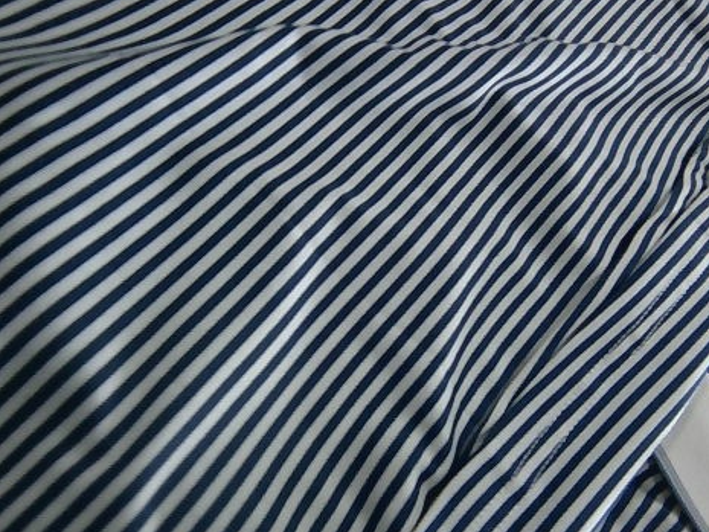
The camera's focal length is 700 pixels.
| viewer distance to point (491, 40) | 32.2 centimetres |
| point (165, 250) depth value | 19.9 centimetres |
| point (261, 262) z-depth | 21.0 centimetres |
